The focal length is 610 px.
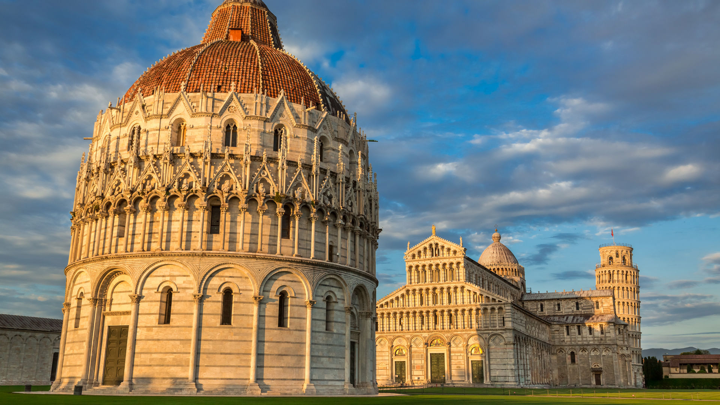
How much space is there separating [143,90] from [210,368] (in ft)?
66.8

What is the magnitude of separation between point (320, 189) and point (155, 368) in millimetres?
14853

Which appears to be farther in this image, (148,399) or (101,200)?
(101,200)

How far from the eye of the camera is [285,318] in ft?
122

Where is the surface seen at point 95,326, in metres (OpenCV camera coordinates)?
(-16.38, 7.67, 37.53)

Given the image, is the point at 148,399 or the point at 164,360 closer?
the point at 148,399

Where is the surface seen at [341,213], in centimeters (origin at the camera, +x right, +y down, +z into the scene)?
(-124, 73, 4122)

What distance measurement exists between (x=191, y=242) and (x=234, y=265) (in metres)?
3.00

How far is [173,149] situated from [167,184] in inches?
98.6

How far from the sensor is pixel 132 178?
3850 centimetres

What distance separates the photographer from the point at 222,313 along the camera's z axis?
118 feet

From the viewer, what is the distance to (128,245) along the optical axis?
37594mm

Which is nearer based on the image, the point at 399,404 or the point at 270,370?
the point at 399,404

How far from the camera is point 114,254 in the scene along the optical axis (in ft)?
123

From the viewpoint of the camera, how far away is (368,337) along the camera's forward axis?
42969 mm

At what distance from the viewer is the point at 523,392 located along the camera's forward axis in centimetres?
6088

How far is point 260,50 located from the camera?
44688 mm

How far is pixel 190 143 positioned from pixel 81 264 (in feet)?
35.6

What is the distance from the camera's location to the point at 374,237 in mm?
46312

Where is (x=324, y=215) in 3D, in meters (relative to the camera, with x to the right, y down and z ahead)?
(-2.38, 0.83, 40.25)

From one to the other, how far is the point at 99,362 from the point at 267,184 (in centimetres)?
1492
